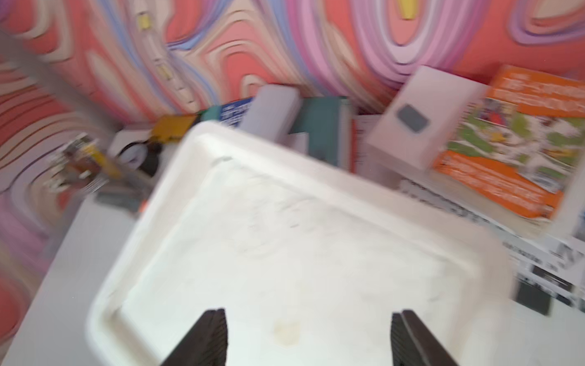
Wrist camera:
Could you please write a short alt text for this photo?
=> An empty white tray sits on a pale surface with assorted items and a colorful swirled backdrop behind it.
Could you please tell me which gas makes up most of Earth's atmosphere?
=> Nitrogen
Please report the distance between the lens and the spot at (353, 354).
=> 18.9 centimeters
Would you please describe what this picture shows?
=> A blurry close view shows two dark gripper tips over an empty white tray, with boxes, an orange and green packet and other small items behind it, in front of a swirling multicolored pattern.
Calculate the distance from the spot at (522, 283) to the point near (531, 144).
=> 18.0 centimeters
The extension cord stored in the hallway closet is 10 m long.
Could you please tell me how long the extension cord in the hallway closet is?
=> 10 m
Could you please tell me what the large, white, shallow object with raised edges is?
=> A white tray
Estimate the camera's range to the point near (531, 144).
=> 31.1 centimeters
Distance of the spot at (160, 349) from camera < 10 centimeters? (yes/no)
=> no
